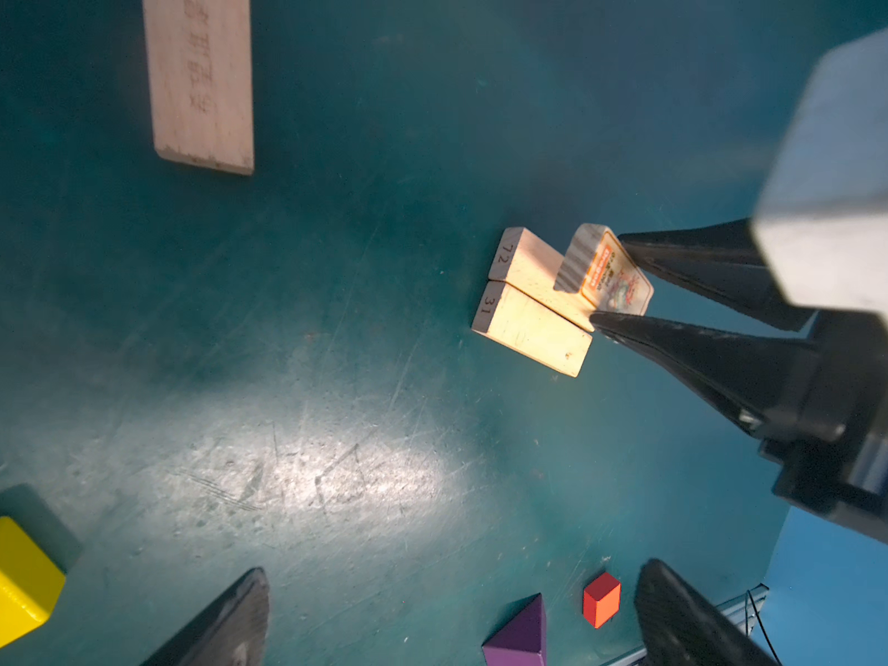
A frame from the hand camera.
Along the approach vector, what's the offset from the TCP to the purple block? Reply in plain English.
Estimated 9.0cm.
Relative to my fingertips, how far to the side is the plank at pixel <197, 33>? Reply in plain English.
About 6.6cm to the left.
I need to know whether the yellow cube is less than 24cm from the hand's fingertips. (Y/N)
Y
how far is the plank at pixel <197, 33> in front of gripper along the direction its pointing
Reply in plain English.
I'd say 6.7cm.
According to the camera on the gripper, do we move up or down to point at the purple block? Reply in plain English.
I'd say down.
